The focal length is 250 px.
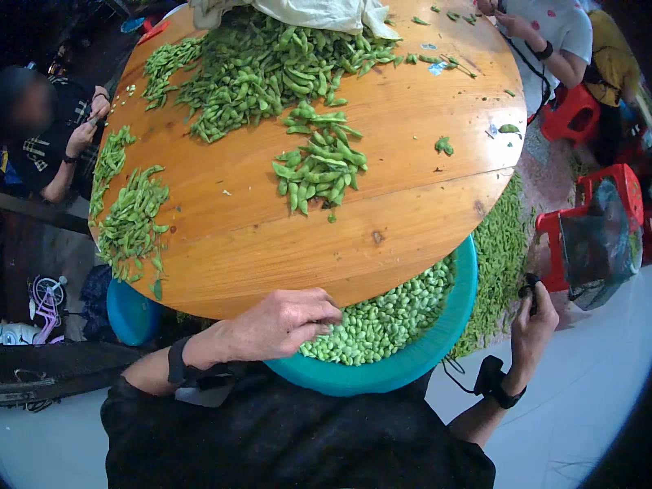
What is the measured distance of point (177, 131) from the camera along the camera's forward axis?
0.403 metres

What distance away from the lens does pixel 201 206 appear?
0.367m

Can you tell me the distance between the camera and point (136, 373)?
22.1 cm

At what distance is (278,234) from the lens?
341mm

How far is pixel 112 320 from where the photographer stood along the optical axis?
3.096 ft

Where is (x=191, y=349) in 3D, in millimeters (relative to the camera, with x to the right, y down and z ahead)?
(-146, 121, 233)

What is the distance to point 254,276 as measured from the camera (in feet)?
1.111

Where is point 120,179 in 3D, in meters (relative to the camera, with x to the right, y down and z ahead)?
(-0.465, -0.145, 0.413)

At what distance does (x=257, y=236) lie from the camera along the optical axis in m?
0.344

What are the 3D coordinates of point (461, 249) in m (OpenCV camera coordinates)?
(0.232, 0.011, 0.380)

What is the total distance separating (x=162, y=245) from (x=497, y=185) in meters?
0.556

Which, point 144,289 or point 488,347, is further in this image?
point 488,347

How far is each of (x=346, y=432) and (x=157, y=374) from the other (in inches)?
9.08

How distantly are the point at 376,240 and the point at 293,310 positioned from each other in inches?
5.76

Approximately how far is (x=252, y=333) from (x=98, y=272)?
1541 mm

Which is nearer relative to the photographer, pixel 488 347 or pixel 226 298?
pixel 226 298

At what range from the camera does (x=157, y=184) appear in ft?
1.259

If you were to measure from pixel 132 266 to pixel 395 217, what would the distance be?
0.468 m

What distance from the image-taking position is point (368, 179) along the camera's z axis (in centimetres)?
33.4

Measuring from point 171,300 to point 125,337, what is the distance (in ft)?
3.645
